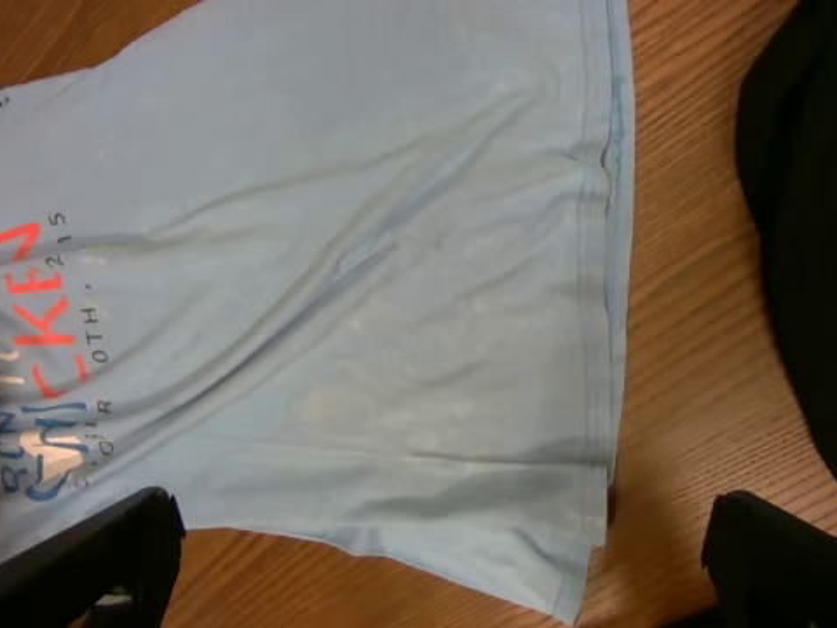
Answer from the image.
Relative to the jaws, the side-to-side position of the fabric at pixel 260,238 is 13.1 centimetres to the left.
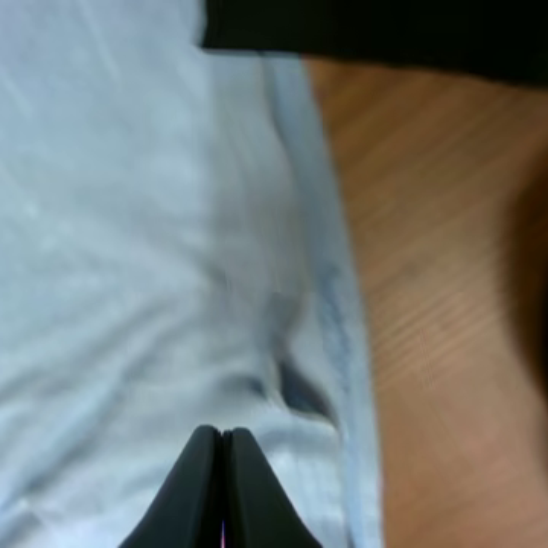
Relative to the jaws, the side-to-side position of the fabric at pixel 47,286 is 6.2 centimetres to the left.
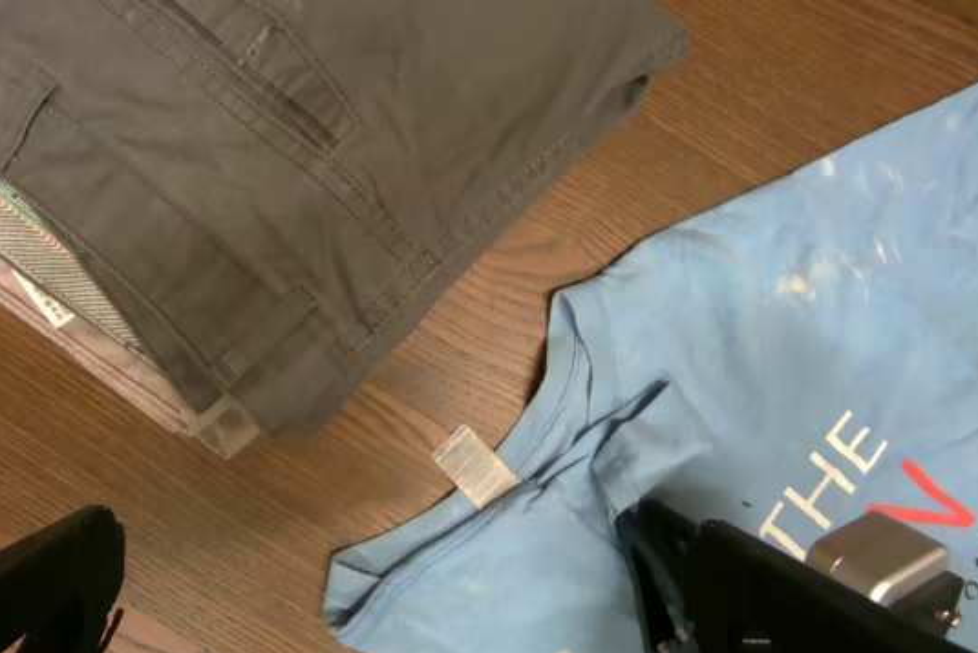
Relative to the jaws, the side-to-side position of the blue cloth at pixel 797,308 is 22.4 centimetres to the right.
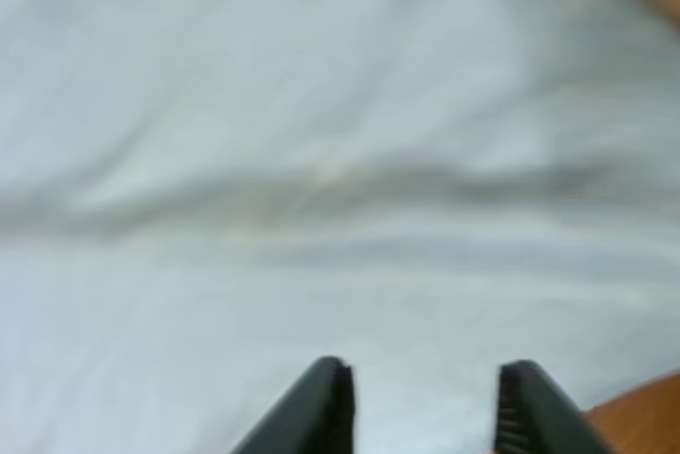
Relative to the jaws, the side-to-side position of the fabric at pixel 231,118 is 5.9 centimetres to the left.
